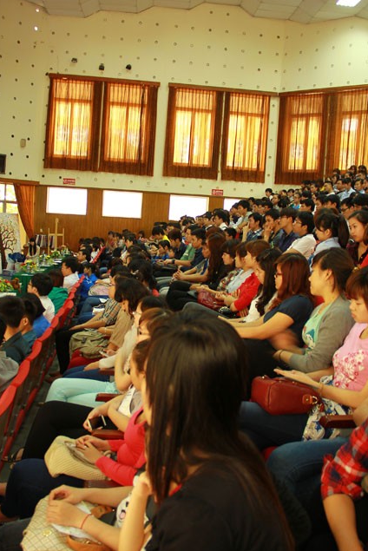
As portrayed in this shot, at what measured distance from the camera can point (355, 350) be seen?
8.53ft

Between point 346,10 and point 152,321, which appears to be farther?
point 346,10

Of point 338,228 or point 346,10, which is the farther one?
point 346,10

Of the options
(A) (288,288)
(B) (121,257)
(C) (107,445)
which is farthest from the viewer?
(B) (121,257)

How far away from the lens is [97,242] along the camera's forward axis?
47.8 ft

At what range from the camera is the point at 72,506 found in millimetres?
2009

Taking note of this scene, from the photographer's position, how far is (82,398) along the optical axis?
353 centimetres

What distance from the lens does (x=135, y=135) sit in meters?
17.5

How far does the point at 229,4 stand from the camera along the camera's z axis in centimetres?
1710

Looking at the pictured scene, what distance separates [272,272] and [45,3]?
14.8 m

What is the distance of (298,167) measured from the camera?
56.4 feet

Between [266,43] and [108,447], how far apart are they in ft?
54.8

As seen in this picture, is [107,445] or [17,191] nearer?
[107,445]

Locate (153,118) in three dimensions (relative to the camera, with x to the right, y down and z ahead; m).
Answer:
(-0.91, -4.64, 17.40)

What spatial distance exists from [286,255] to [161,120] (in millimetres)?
14644

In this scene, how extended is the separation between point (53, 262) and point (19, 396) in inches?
323

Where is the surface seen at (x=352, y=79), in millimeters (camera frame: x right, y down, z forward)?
(4630, -5380, 16022)

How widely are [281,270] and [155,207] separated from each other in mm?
14420

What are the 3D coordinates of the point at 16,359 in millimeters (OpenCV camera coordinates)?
(-1149, 576, 4067)

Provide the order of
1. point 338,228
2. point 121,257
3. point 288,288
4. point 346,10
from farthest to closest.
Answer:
point 346,10 → point 121,257 → point 338,228 → point 288,288

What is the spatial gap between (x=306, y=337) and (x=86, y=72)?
15.6 m

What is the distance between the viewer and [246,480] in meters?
1.19

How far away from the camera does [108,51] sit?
17132 mm
